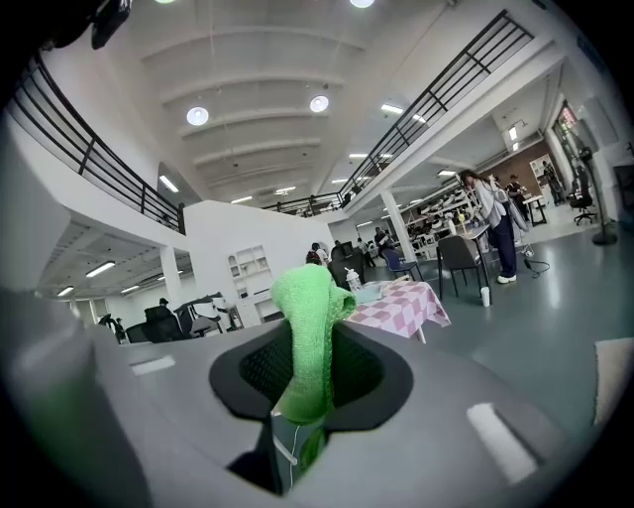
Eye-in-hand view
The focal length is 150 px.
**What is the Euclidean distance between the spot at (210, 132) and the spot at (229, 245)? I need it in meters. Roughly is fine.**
4.17

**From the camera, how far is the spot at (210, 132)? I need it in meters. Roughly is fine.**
3.73

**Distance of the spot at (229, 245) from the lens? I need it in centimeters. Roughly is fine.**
351

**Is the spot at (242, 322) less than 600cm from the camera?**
yes

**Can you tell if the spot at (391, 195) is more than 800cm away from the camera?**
no

